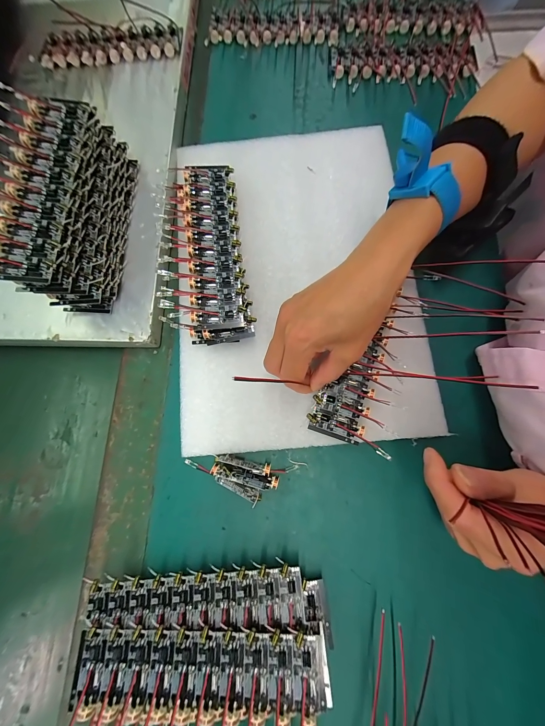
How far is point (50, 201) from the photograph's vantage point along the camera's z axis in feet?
0.696

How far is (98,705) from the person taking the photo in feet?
0.585

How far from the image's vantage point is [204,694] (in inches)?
6.92

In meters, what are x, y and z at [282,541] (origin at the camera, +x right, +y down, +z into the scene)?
(0.008, 0.140, 0.217)

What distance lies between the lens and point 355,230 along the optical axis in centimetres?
26.5

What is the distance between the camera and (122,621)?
0.645ft

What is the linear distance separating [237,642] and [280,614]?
0.032 meters

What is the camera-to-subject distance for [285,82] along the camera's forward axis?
324 mm

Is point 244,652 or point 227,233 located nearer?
point 244,652

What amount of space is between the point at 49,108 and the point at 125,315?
0.586ft

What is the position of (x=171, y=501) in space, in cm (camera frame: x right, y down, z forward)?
(-8.4, 11.6, 23.0)

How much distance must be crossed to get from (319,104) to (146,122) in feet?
0.644

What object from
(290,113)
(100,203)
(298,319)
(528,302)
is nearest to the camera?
(298,319)

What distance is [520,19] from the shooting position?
0.657 meters

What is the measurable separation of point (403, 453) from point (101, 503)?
25.7cm

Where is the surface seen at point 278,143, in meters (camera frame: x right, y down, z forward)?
(0.006, -0.231, 0.290)

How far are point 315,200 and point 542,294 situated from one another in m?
0.203

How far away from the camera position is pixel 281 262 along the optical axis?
26.2 centimetres

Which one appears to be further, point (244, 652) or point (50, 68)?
point (50, 68)

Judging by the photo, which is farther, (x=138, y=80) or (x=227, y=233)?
(x=138, y=80)

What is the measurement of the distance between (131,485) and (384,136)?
0.420m

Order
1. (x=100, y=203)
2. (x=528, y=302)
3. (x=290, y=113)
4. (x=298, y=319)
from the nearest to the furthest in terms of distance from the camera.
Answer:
(x=298, y=319) < (x=528, y=302) < (x=100, y=203) < (x=290, y=113)

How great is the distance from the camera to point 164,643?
186 millimetres
